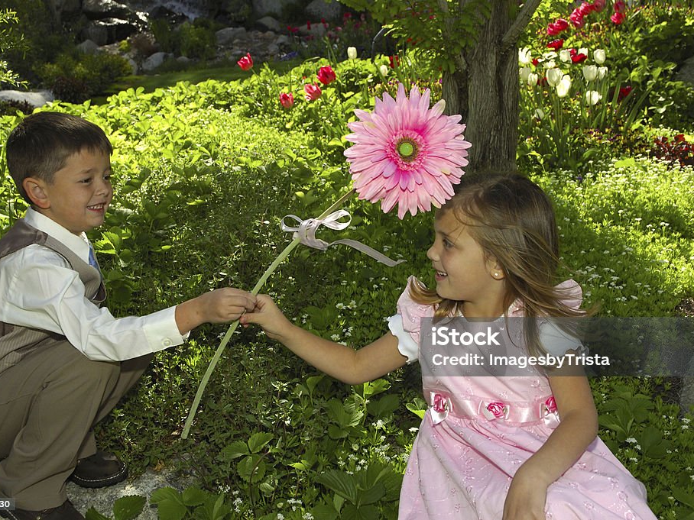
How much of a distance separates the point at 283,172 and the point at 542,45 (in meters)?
3.81

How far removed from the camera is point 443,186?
1.93 metres

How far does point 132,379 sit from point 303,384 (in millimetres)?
749

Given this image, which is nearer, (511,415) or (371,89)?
(511,415)

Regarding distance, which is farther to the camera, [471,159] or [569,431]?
[471,159]

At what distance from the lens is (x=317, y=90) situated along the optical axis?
20.1 ft

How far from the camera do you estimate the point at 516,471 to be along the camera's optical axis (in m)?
1.97

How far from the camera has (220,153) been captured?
5.55 meters

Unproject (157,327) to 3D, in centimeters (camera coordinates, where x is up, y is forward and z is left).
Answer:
(-21, 230, 58)

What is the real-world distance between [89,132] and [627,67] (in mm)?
5458

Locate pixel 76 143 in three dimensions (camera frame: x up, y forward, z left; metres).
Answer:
(0.40, 2.59, 0.94)

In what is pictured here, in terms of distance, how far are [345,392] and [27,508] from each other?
1305 millimetres

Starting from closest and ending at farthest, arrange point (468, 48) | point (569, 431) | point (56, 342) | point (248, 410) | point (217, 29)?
point (569, 431) < point (56, 342) < point (248, 410) < point (468, 48) < point (217, 29)

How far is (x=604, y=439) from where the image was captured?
293 cm

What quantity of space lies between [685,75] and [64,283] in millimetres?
6342

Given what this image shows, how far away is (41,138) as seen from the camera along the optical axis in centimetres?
255

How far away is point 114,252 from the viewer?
3.77 m

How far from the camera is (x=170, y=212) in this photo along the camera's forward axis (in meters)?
4.51

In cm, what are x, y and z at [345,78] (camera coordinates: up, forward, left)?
(185, 765, 2)

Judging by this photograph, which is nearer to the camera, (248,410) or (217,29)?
(248,410)

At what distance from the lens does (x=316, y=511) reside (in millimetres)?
2490

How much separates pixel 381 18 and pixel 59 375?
2.69 meters

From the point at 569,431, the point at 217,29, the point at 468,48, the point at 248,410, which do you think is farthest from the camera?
the point at 217,29
